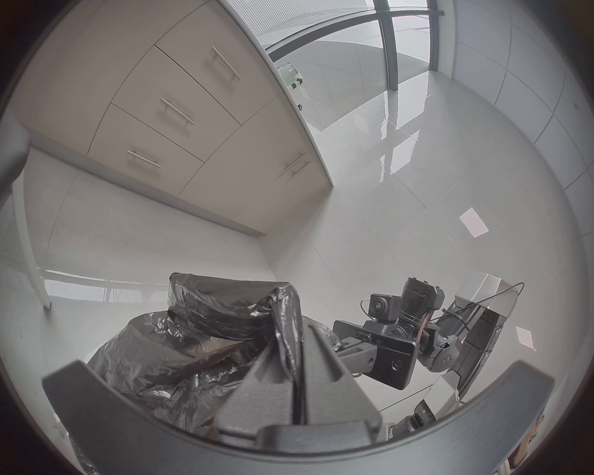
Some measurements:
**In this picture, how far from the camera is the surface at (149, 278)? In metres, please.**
0.439

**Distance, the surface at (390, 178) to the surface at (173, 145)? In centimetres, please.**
127.1

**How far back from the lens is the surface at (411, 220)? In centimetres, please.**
89.6

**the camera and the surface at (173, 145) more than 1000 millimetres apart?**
No

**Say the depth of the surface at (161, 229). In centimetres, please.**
60.1

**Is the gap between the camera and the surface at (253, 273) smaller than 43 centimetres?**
No

